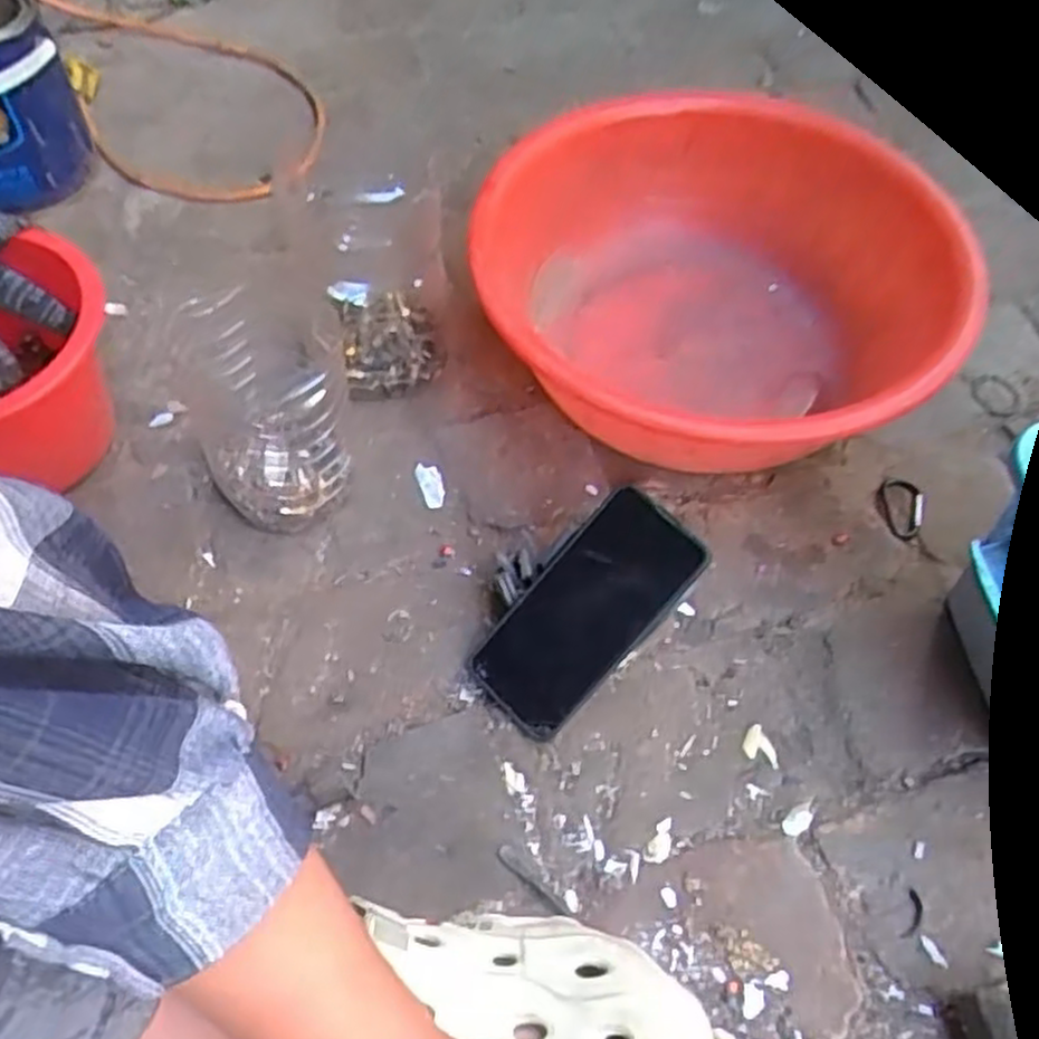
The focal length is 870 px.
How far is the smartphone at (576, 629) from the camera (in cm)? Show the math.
Opposite edges: (673, 518), (497, 706)
Real size across the view ≈ 15.9 cm
Size in the image = √((673 - 497)² + (706 - 518)²) = 258 px
Depth = focal length · real size / size in the image = 870 · 15.9 / 258 = 53.6 cm
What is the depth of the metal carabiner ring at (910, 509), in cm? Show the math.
Opposite edges: (901, 479), (901, 541)
Real size across the view ≈ 4.5 cm
Size in the image = 541 - 479 = 62 px
Depth = focal length · real size / size in the image = 870 · 4.5 / 62 = 63.1 cm
